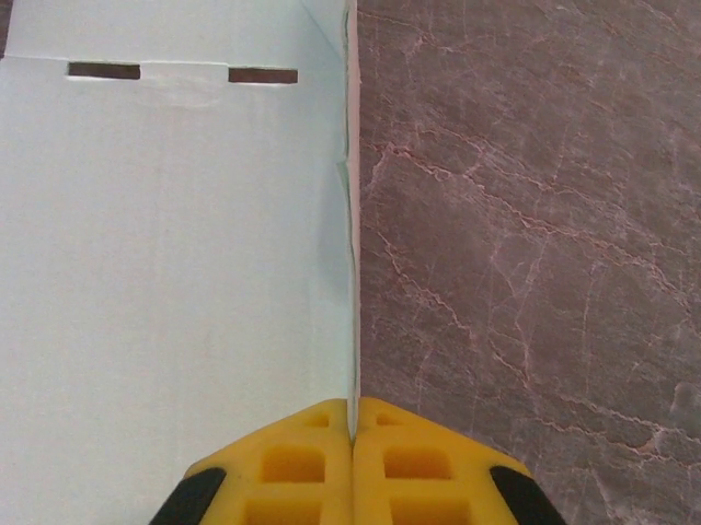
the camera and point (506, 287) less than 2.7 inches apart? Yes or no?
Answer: no
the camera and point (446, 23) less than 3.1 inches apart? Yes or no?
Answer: no
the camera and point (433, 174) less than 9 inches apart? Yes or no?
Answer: yes
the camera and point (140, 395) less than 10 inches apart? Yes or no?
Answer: yes
